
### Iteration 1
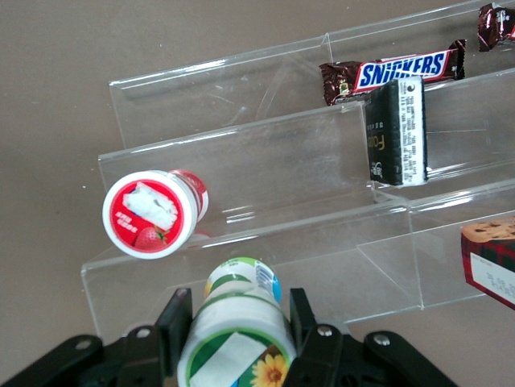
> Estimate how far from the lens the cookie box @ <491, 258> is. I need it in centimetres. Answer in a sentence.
It's 18.2 cm away.

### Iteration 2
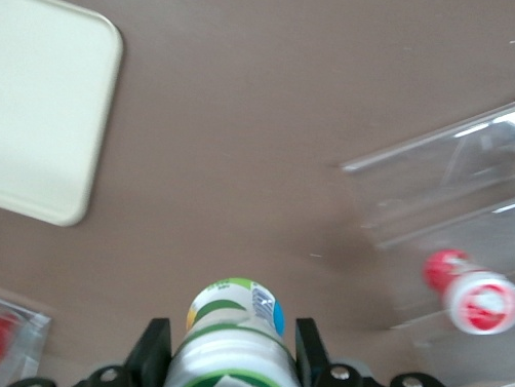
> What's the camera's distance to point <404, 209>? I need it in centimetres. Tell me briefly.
Maybe 50.2 cm.
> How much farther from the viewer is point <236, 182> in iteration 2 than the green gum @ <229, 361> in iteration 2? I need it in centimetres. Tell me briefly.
Estimated 37.3 cm.
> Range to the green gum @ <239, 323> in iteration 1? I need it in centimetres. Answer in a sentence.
Its depth is about 13.2 cm.
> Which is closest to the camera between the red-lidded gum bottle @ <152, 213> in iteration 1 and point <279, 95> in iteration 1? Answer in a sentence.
Pretty sure it's the red-lidded gum bottle @ <152, 213> in iteration 1.
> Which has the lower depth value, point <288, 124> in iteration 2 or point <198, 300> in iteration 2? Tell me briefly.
Point <198, 300> in iteration 2, I think.
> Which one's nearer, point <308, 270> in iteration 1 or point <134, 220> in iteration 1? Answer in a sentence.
It's point <134, 220> in iteration 1.
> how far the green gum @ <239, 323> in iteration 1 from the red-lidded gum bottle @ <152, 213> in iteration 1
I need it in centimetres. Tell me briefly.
Estimated: 8.9 cm.
